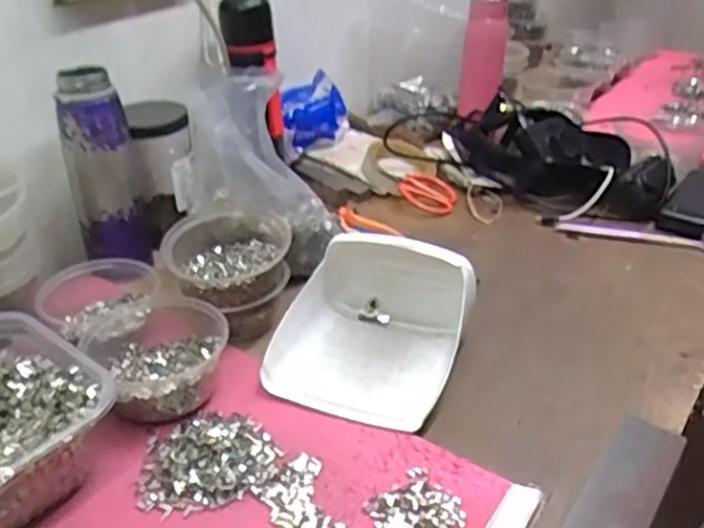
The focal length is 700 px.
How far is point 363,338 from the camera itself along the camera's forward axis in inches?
25.49

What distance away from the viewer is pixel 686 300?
2.275 feet

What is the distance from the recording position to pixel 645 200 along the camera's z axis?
834 mm

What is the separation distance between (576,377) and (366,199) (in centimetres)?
39.6

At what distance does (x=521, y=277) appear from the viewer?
0.737 meters

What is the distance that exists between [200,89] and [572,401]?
0.433 m

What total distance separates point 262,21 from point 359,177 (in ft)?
0.763

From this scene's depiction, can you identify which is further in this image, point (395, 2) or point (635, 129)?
point (395, 2)

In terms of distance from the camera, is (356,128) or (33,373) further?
(356,128)

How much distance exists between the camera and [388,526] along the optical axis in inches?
18.30

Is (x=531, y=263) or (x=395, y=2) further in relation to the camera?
(x=395, y=2)

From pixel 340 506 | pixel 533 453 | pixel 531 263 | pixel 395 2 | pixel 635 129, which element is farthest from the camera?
pixel 395 2

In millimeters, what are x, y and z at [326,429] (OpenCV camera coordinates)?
(-20, 130, 545)

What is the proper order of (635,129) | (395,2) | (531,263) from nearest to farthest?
(531,263)
(635,129)
(395,2)

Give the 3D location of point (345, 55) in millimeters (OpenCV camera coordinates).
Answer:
(-10, -332, 1111)

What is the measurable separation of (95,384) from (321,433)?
0.564 feet

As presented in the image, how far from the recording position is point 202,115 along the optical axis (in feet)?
2.115

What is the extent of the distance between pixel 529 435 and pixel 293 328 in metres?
0.220

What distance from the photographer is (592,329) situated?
2.182ft

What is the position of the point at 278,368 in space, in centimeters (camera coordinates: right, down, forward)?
(-6.1, 8.8, 58.4)

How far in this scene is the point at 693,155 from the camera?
938 mm

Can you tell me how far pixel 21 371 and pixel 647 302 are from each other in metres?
0.571

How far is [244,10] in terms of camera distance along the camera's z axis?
2.690ft
